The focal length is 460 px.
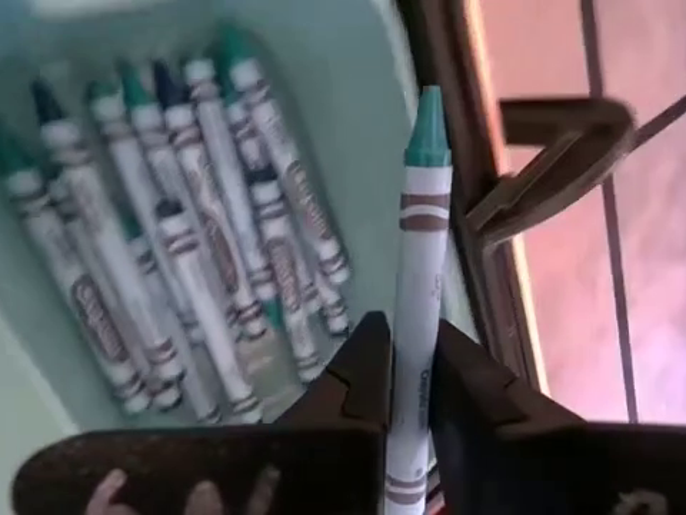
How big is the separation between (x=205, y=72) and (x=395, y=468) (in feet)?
0.374

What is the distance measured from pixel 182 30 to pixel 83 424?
0.115m

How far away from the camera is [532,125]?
0.195 m

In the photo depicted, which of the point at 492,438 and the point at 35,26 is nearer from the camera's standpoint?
the point at 492,438

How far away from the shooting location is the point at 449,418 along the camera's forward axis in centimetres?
8.1

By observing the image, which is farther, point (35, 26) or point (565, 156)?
point (565, 156)

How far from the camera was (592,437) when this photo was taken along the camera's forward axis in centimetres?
4.0

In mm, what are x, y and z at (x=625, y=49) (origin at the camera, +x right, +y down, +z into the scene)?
(867, -639, 1367)

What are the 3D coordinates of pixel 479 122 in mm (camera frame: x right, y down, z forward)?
(50, -49, 167)

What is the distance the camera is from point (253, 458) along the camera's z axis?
0.037 metres

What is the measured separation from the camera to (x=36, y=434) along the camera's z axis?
0.411ft

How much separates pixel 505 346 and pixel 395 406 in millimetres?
123

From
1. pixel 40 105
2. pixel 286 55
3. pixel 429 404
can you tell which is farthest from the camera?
pixel 286 55

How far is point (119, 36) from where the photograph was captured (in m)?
0.122

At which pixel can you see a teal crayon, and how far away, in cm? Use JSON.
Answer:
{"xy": [419, 245], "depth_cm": 8.0}

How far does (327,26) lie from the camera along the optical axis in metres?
0.139

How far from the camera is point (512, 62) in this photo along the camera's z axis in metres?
1.129

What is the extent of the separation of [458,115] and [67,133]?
121 mm
